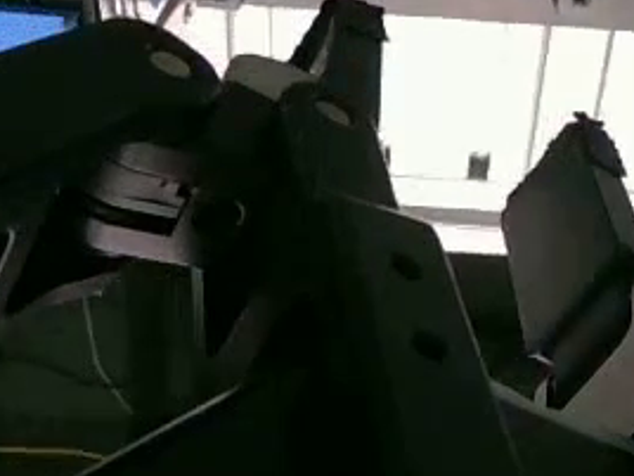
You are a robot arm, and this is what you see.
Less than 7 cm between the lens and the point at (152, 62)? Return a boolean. false
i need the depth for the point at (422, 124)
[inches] 14.4
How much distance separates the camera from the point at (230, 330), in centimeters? 10.6
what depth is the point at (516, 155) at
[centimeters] 37.1
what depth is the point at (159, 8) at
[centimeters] 22.2
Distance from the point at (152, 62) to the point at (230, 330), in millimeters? 31
